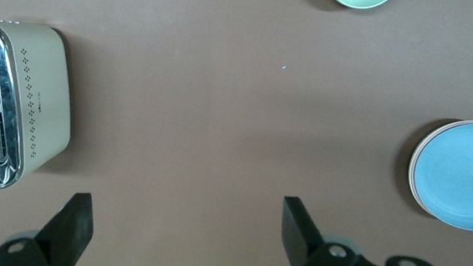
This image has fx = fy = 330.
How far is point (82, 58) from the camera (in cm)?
61.7
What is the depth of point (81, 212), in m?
0.138
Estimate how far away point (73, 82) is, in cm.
62.4
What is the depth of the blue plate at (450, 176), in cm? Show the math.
Actual span ≈ 17.5 cm
Edges: (440, 127), (440, 220)
Span in pixels = 220 - 127 = 93 px
Depth = focal length × actual span / span in pixels = 330 × 17.5 / 93 = 62.1 cm
